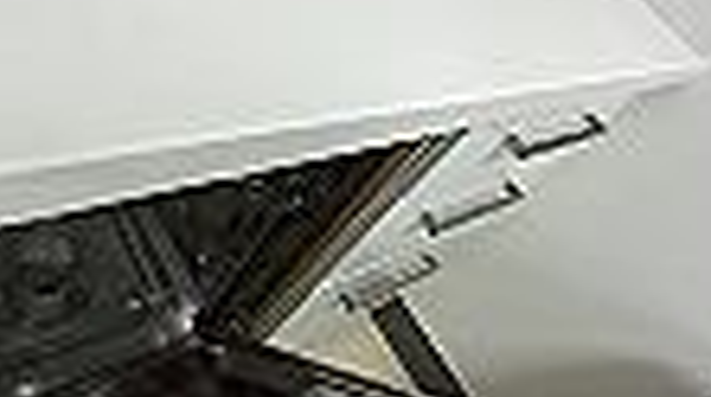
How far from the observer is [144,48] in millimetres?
304

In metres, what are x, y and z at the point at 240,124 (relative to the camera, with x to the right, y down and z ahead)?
(-0.061, -0.039, 0.303)

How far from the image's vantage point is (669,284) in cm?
101.3

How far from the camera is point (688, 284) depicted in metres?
0.992

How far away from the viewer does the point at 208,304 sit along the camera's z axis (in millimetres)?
994

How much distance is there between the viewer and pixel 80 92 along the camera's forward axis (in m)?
0.263

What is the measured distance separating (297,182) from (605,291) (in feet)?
2.109

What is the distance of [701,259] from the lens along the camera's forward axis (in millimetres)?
974

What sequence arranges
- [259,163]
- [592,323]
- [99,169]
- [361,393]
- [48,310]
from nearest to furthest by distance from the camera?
[99,169], [259,163], [361,393], [48,310], [592,323]

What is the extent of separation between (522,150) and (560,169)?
403 millimetres

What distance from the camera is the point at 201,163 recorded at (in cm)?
29.6

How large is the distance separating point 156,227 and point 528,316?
0.755 meters

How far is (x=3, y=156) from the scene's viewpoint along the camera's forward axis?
225 mm

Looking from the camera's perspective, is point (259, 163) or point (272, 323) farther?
point (272, 323)

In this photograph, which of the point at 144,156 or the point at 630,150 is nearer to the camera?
the point at 144,156

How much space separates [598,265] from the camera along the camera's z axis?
42.63 inches

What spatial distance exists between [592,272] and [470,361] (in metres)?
0.372

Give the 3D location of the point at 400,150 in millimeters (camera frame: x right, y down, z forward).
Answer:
(50, -55, 666)

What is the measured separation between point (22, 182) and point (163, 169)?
66 mm

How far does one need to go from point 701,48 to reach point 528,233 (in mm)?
424

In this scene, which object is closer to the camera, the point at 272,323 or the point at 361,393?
the point at 361,393

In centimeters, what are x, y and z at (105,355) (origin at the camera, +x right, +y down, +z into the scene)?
(-40.8, 25.7, 92.1)

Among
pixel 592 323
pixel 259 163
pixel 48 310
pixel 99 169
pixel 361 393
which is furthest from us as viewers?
pixel 592 323
